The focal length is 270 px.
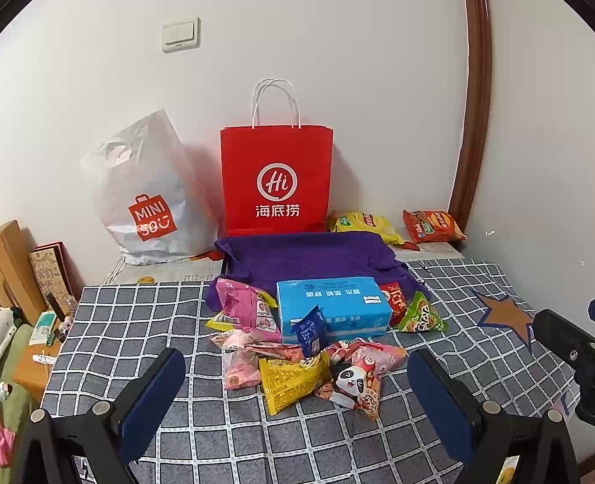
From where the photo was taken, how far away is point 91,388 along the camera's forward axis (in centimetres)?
23.2

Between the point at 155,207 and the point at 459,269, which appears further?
the point at 459,269

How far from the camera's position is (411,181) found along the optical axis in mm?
722

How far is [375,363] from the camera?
0.865 feet

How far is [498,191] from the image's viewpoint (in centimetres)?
59.7

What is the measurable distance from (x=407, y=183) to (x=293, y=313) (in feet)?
1.891

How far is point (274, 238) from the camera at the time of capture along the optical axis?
1.949 ft

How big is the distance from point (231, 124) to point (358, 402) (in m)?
0.597

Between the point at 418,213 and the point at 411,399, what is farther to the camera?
the point at 418,213

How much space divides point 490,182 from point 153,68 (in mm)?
939

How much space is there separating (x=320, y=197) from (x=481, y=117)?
0.575 m

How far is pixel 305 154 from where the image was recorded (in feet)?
1.747

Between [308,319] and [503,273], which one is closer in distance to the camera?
[308,319]

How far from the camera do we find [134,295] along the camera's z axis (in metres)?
0.413

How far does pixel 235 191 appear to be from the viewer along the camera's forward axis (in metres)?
0.551

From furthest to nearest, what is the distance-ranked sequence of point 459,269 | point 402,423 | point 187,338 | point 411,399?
point 459,269 > point 187,338 > point 411,399 > point 402,423

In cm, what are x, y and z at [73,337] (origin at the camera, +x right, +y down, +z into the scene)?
(-37.9, 14.6, 30.6)

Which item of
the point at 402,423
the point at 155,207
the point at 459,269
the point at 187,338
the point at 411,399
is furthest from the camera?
the point at 459,269

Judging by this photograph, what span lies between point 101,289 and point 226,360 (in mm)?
302

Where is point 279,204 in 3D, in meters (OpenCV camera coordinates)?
(-0.038, -0.081, 0.580)

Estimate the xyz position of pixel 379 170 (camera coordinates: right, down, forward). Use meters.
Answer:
(0.225, -0.200, 0.694)

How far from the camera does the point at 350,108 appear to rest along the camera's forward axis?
59.9 cm

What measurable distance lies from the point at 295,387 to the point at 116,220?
500 mm
